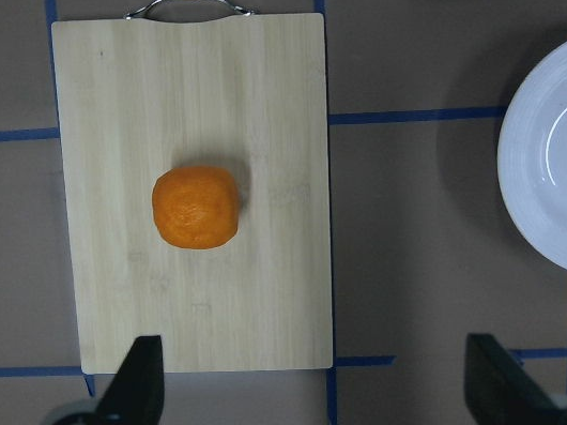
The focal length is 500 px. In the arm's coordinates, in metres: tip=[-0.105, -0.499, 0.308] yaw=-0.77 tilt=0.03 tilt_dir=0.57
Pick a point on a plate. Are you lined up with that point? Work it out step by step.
Plate: pixel (554, 136)
Where the gripper would land: (285, 205)
Offset right in the image ≈ 0.245 m
Offset up in the image ≈ 0.059 m
Image right, in the arm's axes = (cos(yaw), sin(yaw)) = (cos(-0.77), sin(-0.77)) = (0.718, -0.696)
Image up, in the arm's axes = (-sin(yaw), cos(yaw)) = (0.696, 0.718)
Move = offset right * image right + offset up * image up = 0.245 * (0.718, -0.696) + 0.059 * (0.696, 0.718) = (0.217, -0.128) m
Target = tip + move = (-0.105, -0.499) + (0.217, -0.128) = (0.112, -0.627) m
Length of the move = sqrt(0.217^2 + (-0.128)^2) = 0.252 m
Lined up (within 0.02 m)? 0.252 >= 0.02, so no
